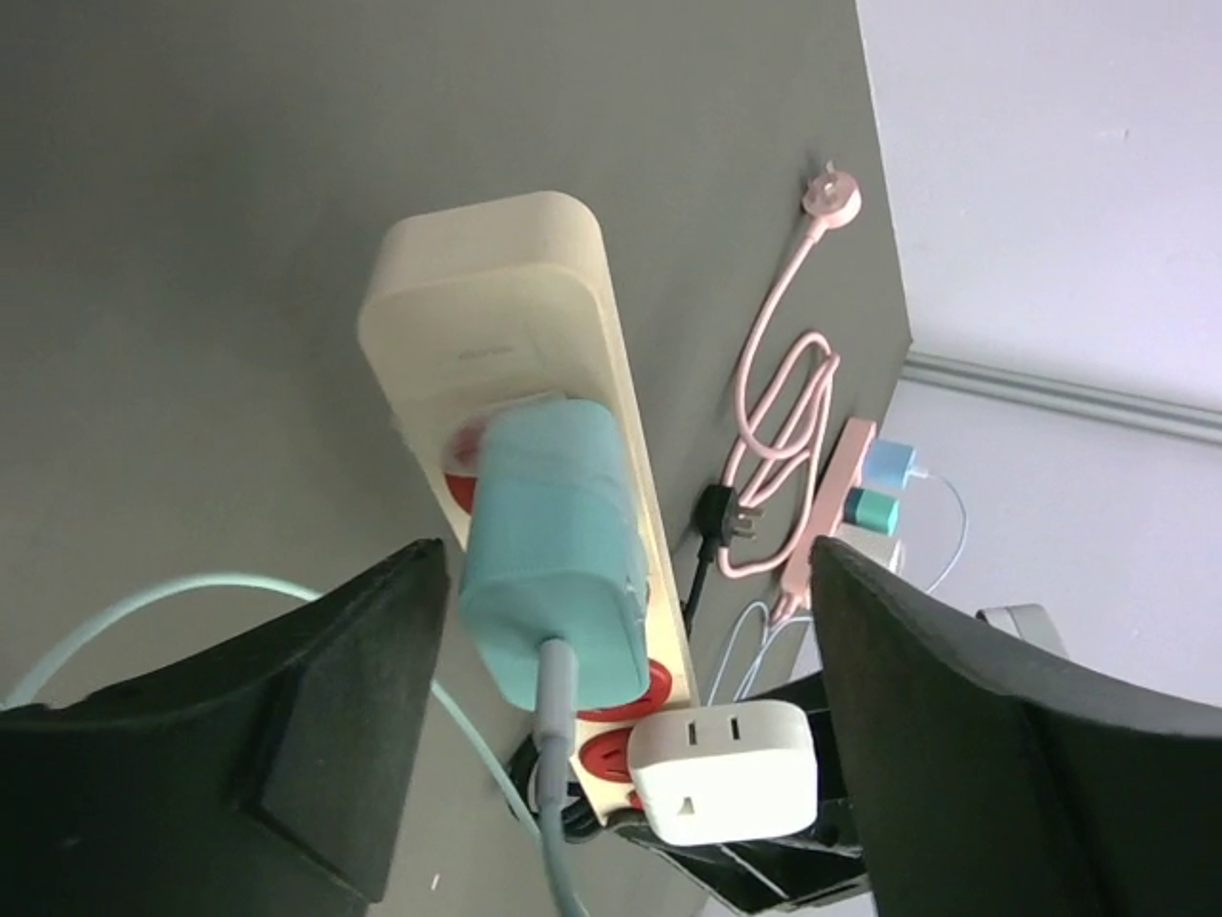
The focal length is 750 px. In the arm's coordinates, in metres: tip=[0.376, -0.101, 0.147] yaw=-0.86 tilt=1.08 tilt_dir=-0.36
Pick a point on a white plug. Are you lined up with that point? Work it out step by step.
White plug: pixel (722, 774)
Where the gripper would land if lowered straight down: (244, 431)
Offset right in the picture ≈ 0.042 m
Offset up in the picture ≈ -0.095 m
Picture right, in the arm's axes = (cos(yaw), sin(yaw)) = (cos(-0.86), sin(-0.86)) = (0.652, -0.758)
Picture up, in the arm's axes = (-sin(yaw), cos(yaw)) = (0.758, 0.652)
Move = offset right * picture right + offset up * picture up = 0.042 * (0.652, -0.758) + (-0.095) * (0.758, 0.652) = (-0.045, -0.094) m
Goal = tip + move = (0.376, -0.101) + (-0.045, -0.094) = (0.331, -0.195) m
Distance to move = sqrt((-0.045)^2 + (-0.094)^2) = 0.104 m
Lined up (within 0.02 m)? 0.104 >= 0.02, so no
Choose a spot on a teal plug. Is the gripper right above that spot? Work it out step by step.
Teal plug: pixel (558, 572)
Where the gripper would land if lowered straight down: (244, 431)
Offset right in the picture ≈ -0.039 m (measured in the arm's xy plane; from this camera angle, the point appears right of the landing spot)
Offset up in the picture ≈ 0.022 m (measured in the arm's xy plane; from this camera angle, the point appears below the landing spot)
Picture right, in the arm's axes = (cos(yaw), sin(yaw)) = (cos(-0.86), sin(-0.86)) = (0.652, -0.758)
Picture up, in the arm's axes = (-sin(yaw), cos(yaw)) = (0.758, 0.652)
Move = offset right * picture right + offset up * picture up = -0.039 * (0.652, -0.758) + 0.022 * (0.758, 0.652) = (-0.009, 0.044) m
Goal = tip + move = (0.376, -0.101) + (-0.009, 0.044) = (0.367, -0.057) m
Distance to move = sqrt((-0.009)^2 + 0.044^2) = 0.045 m
Lined up (within 0.02 m)? 0.045 >= 0.02, so no
